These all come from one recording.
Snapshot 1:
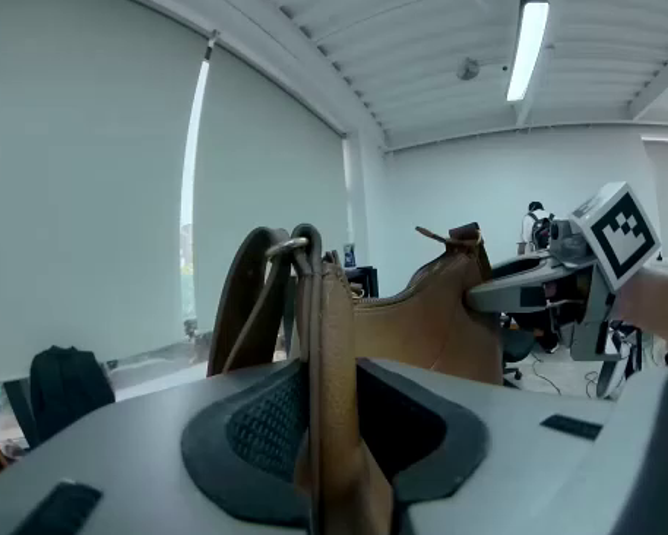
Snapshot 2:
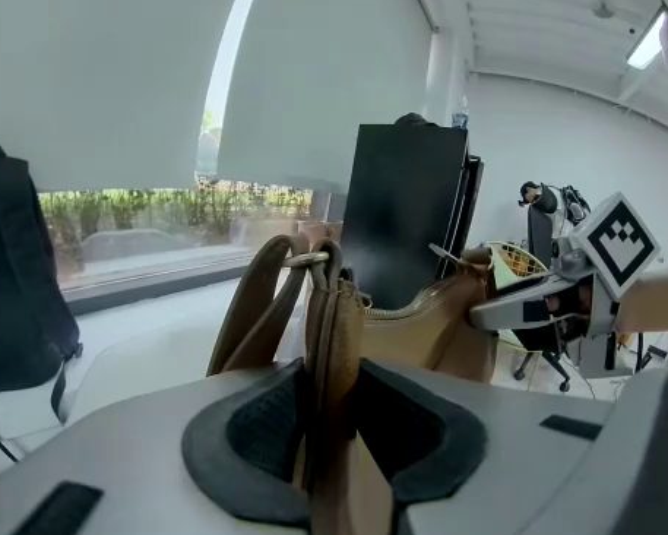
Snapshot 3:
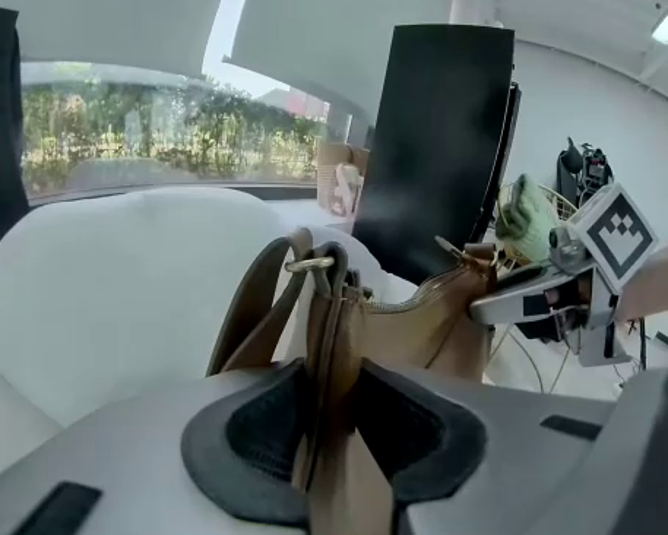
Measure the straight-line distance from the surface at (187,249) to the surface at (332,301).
From the surface at (187,249) to the surface at (332,301) it is 0.24 m.
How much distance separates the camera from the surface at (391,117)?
The estimated depth of the surface at (391,117) from the camera is 0.55 m.
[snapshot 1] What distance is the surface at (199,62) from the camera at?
Measured from the camera, the surface at (199,62) is 0.86 m away.
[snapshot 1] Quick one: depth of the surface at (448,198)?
The estimated depth of the surface at (448,198) from the camera is 2.91 m.
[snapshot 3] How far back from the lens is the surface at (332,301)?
From where the picture was taken, the surface at (332,301) is about 0.09 m away.
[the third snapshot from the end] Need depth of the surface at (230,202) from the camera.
The z-distance from the camera to the surface at (230,202) is 1.15 m.
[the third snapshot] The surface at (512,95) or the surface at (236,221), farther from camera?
Out of the surface at (512,95) and the surface at (236,221), the one further from the camera is the surface at (512,95).
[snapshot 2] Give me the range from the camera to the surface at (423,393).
Relative to the camera, the surface at (423,393) sits at a depth of 0.07 m.
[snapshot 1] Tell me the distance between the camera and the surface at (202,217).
The surface at (202,217) sits 1.01 m from the camera.
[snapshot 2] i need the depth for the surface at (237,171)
By my estimate, the surface at (237,171) is 0.64 m from the camera.
